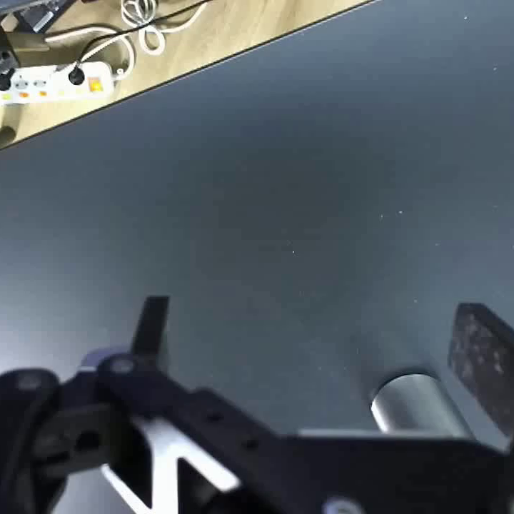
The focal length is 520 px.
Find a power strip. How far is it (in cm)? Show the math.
Position in the image: (39, 84)
Opposite edges: (40, 66), (43, 102)
Apparent size = √((43 - 40)² + (102 - 66)²) = 36 px
Physical size ≈ 7.5 cm
Distance = focal length · physical size / apparent size = 520 · 7.5 / 36 = 108.3 cm
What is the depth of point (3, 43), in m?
0.457
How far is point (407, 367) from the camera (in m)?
0.650
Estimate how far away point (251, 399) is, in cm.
66.6
